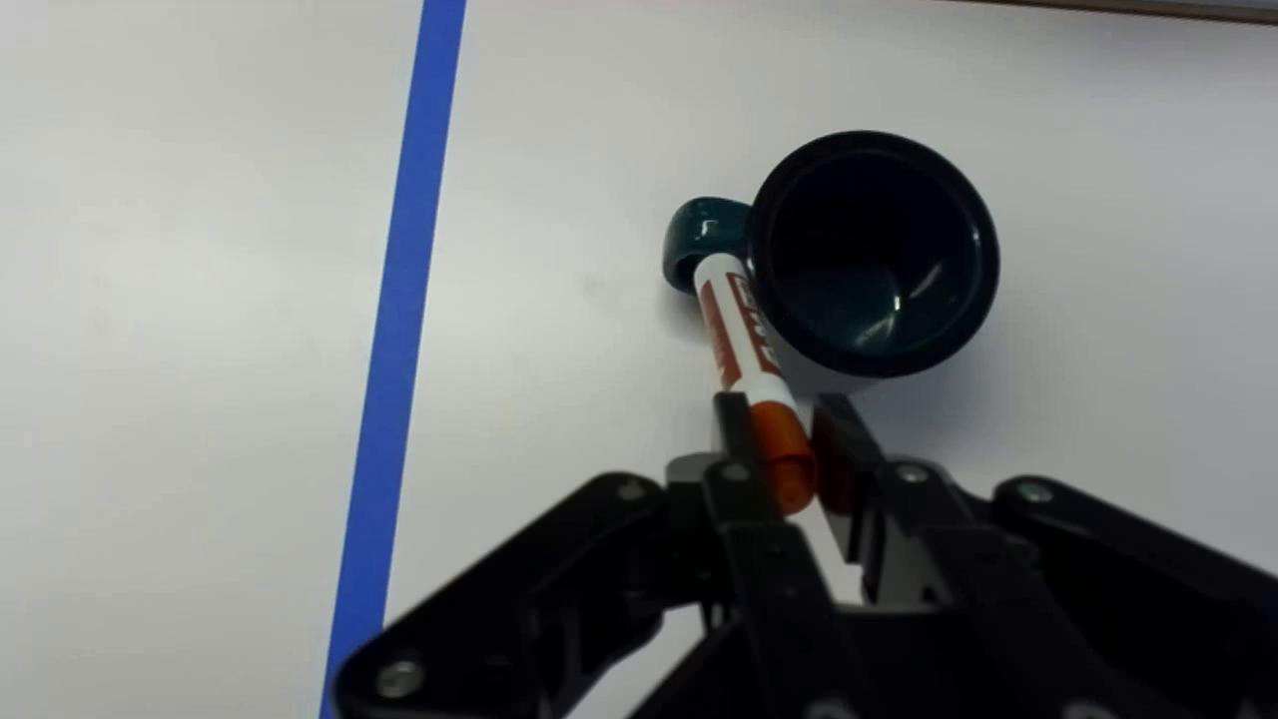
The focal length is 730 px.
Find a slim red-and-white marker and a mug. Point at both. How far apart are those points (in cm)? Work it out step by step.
Slim red-and-white marker: pixel (747, 362), depth ≈ 19.3 cm
Mug: pixel (863, 241), depth ≈ 36.8 cm
Offset in the image plane ≈ 10.3 cm
Depth offset = 36.8 - 19.3 = 17.5 cm
Total distance = sqrt(offset in the image plane^2 + depth offset^2) = sqrt(10.3^2 + 17.5^2) = 20.3 cm
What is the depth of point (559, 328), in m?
0.38
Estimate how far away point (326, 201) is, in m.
0.39
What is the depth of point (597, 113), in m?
0.40
